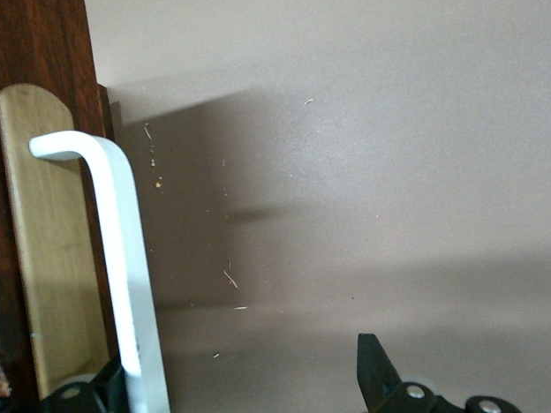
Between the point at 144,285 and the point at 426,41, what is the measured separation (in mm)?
226

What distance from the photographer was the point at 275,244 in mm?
262

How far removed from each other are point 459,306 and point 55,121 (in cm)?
25.1

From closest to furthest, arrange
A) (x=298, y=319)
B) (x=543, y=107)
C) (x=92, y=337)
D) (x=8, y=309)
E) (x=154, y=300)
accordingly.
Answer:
(x=8, y=309), (x=92, y=337), (x=543, y=107), (x=298, y=319), (x=154, y=300)

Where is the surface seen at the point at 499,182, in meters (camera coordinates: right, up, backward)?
(0.143, 0.016, -0.216)

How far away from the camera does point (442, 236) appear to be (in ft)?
0.745

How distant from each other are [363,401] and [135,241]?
21.5 centimetres

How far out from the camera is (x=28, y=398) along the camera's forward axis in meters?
0.116

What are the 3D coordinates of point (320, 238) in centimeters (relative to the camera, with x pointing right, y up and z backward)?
(3.4, -2.4, -25.2)

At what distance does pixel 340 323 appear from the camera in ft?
0.820

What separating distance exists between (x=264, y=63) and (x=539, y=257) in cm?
22.8

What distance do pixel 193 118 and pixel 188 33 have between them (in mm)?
69

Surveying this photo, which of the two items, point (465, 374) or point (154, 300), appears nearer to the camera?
point (465, 374)

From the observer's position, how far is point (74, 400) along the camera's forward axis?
0.101 m

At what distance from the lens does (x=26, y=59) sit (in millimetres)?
133

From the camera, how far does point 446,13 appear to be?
221 mm

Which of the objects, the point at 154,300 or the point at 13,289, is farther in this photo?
the point at 154,300

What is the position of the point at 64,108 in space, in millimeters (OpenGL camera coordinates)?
(-88, 41, -142)

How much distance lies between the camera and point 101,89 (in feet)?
0.973

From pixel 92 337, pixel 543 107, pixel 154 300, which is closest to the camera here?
pixel 92 337

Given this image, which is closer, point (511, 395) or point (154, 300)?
point (511, 395)

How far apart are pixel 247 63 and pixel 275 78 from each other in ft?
0.087

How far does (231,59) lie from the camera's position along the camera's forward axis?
0.267 metres
